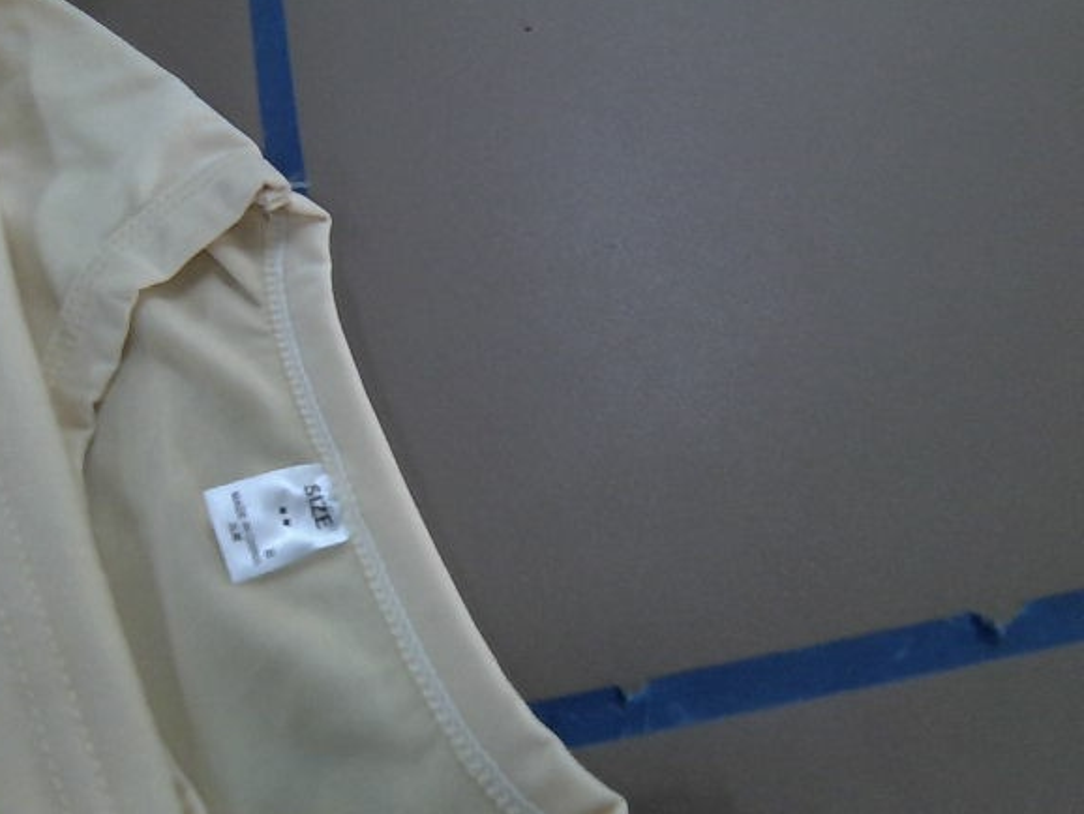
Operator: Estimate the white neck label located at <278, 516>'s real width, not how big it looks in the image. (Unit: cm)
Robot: ~2.5 centimetres
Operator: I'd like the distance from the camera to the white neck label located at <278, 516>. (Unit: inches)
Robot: ~7.3 inches
